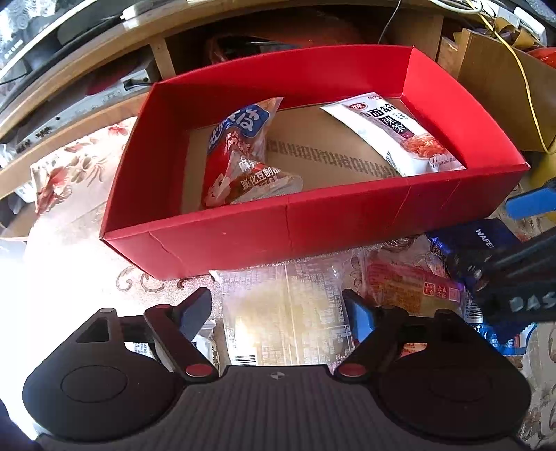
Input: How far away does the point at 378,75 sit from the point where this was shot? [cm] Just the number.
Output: 23.4
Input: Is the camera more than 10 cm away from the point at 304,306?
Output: Yes.
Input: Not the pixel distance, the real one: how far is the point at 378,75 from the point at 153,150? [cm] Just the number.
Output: 24.3
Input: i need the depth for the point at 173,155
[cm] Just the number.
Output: 22.6
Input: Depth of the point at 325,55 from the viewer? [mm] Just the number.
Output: 212
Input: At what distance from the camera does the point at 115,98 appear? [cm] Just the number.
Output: 25.7
